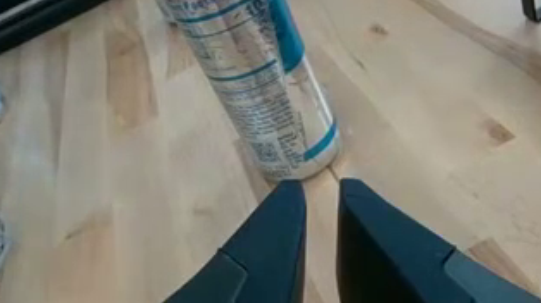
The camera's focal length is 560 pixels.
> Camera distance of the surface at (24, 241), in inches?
approx. 13.9 in
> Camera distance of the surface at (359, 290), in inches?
approx. 3.4 in
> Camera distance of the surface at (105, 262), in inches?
approx. 12.1 in
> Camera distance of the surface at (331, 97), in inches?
approx. 13.0 in
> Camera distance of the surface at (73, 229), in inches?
approx. 13.5 in
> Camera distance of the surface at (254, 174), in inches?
approx. 12.7 in
